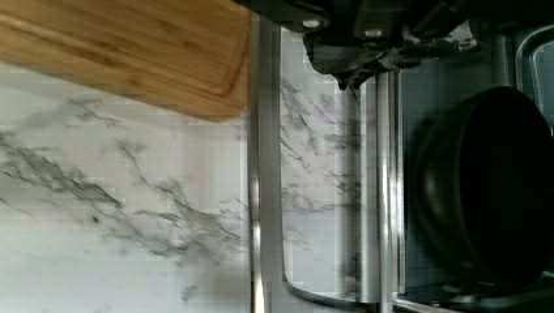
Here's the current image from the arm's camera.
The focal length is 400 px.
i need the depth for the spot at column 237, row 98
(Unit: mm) I'd say 297 mm.
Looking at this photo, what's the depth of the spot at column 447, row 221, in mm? Maybe 313 mm.
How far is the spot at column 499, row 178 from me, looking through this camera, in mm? About 390 mm from the camera.
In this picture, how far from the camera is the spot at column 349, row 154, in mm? The depth is 374 mm.
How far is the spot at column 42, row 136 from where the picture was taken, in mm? About 246 mm from the camera.
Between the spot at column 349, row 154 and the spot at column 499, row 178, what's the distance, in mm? roughly 150 mm
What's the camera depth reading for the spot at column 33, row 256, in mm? Roughly 238 mm.
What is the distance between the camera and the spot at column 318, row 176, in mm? It's 354 mm away.
